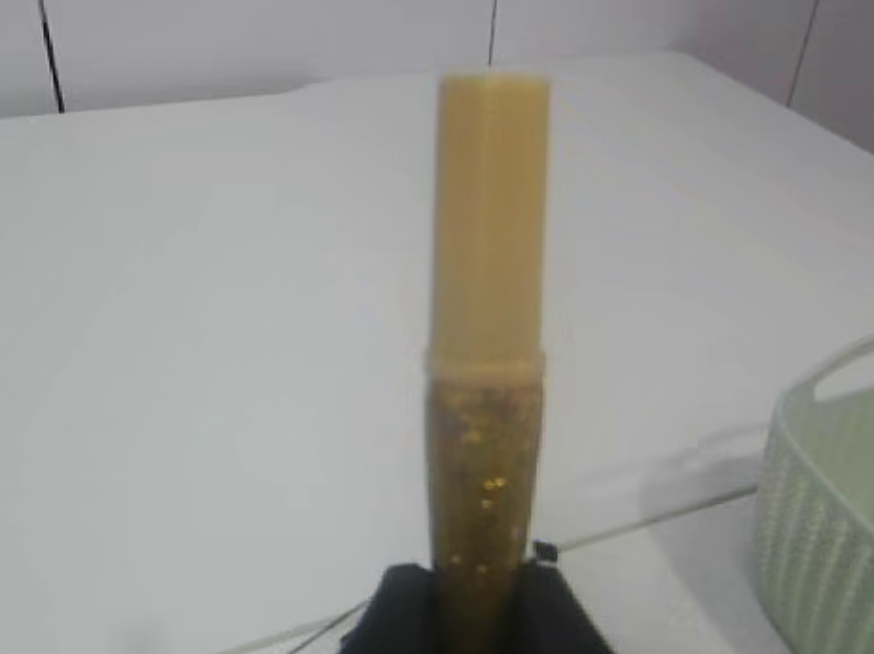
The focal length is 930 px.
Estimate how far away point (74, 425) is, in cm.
46.2
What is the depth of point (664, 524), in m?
0.433
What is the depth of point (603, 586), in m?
0.401
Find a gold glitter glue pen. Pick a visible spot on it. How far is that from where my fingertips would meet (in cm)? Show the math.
Where the fingertips would meet: at (474, 631), depth ~ 12.0 cm
Gold glitter glue pen: at (486, 359), depth ~ 9.7 cm
Forward = object depth - fingertip depth = 9.7 - 12.0 = -2.3 cm
Right of the fingertips ~ 0.1 cm
Down from the fingertips ~ -3.5 cm
Distance = sqrt(forward**2 + right**2 + down**2) = sqrt((-2.3)**2 + 0.1**2 + (-3.5)**2) = 4.2 cm
